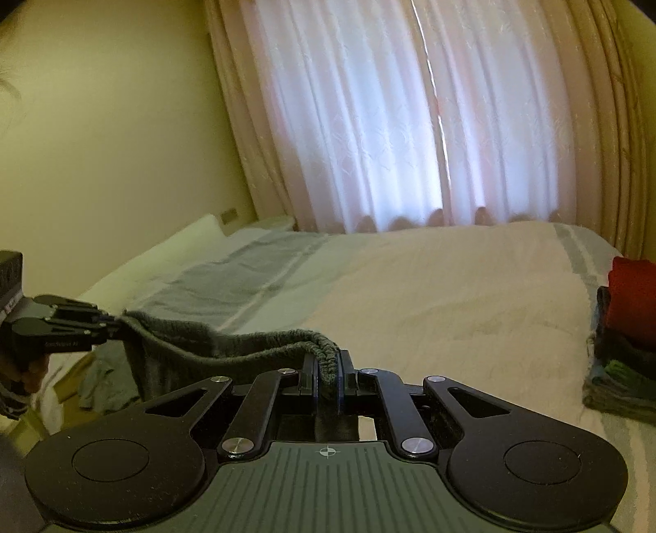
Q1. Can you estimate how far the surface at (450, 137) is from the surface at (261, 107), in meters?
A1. 0.735 meters

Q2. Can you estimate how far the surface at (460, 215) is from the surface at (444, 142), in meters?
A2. 0.266 meters

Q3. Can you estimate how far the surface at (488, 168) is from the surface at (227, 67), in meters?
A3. 1.138 meters

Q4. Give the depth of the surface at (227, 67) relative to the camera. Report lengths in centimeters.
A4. 103.4 centimeters

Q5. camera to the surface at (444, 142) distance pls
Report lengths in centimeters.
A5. 91.2 centimeters

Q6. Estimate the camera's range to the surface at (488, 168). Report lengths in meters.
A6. 0.902 meters

